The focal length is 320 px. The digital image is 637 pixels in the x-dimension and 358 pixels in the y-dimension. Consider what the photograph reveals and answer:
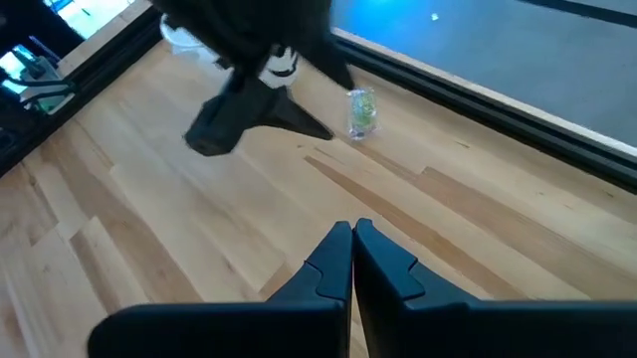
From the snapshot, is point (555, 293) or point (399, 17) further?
point (399, 17)

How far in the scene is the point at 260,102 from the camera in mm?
214

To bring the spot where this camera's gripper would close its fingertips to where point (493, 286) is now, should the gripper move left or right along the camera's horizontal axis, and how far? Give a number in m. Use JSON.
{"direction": "right", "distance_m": 0.127}

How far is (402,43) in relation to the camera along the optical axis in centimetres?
161.5

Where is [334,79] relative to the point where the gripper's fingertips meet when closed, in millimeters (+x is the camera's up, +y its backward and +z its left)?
(107, -177, 2)

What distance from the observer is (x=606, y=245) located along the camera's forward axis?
10.05 inches

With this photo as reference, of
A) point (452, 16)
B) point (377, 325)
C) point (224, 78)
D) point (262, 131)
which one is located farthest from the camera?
point (452, 16)

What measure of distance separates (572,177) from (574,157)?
1.8 centimetres

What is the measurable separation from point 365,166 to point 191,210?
0.687ft

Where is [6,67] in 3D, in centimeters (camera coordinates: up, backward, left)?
(19.3, -55.1, 54.7)

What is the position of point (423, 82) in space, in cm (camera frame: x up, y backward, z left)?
(10.9, -36.1, -11.0)

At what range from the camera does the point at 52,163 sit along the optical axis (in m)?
0.489

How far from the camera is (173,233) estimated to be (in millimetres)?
371

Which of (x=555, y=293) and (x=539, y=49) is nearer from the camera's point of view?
(x=555, y=293)

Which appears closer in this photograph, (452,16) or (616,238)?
(616,238)

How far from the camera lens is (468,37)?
1.518 metres

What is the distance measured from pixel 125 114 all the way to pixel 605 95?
61.18 inches

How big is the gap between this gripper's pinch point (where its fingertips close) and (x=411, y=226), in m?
0.209

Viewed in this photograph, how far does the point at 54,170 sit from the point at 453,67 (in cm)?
147.6

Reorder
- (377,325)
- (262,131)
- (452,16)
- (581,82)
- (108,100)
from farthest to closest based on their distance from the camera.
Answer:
(452,16) > (581,82) > (108,100) > (262,131) > (377,325)

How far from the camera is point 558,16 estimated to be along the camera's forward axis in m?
1.435

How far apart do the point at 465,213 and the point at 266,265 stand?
0.197 metres

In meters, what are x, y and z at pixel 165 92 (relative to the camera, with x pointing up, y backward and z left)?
(0.134, -0.497, 0.246)

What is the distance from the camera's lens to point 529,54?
1380 millimetres

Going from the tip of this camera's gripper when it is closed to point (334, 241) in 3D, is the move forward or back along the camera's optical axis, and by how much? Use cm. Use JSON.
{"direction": "back", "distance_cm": 2.3}

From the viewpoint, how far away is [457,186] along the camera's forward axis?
0.309m

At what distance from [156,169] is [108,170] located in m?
0.084
